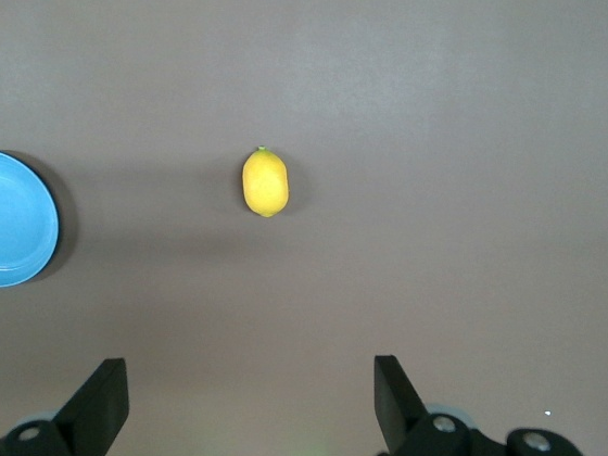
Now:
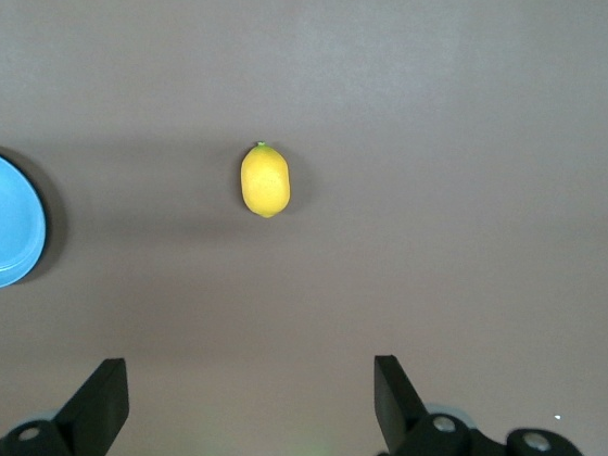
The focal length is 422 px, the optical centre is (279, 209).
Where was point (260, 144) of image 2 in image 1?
[260, 149]
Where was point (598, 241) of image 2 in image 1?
[581, 241]
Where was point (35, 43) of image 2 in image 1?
[54, 57]
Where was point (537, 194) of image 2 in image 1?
[522, 197]
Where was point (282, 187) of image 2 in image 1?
[281, 187]
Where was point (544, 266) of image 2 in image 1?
[531, 266]
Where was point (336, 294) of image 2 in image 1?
[332, 293]
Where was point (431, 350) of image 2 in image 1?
[425, 348]
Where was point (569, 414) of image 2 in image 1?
[560, 413]
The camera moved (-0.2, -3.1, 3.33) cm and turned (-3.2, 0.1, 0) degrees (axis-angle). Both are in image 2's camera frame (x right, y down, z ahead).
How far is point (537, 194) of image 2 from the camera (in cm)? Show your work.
Same point in image 1: (522, 197)
Lens distortion: small
Without the rotation = (522, 197) rotated by (3.2, -0.1, 0) degrees = (522, 173)
Parallax in y = 173 - 194 = -21 px
Pixels from centre = 173 - 209 = -36 px
Depth = (focal length * move down - pixels from centre * move ahead) / parallax = (422 * (-3.1) - (-36) * 3.33) / (-21) = (-1308.2 - (-119.88)) / (-21) = -1188.32 / (-21) = 56.6 cm
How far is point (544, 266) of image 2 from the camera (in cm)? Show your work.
Same point in image 1: (531, 266)
Lens distortion: small
Without the rotation = (531, 266) rotated by (3.2, -0.1, 0) degrees = (529, 242)
Parallax in y = 242 - 266 = -24 px
Pixels from centre = 242 - 209 = 33 px
Depth = (focal length * move down - pixels from centre * move ahead) / parallax = (422 * (-3.1) - 33 * 3.33) / (-24) = (-1308.2 - 109.89) / (-24) = -1418.09 / (-24) = 59.1 cm
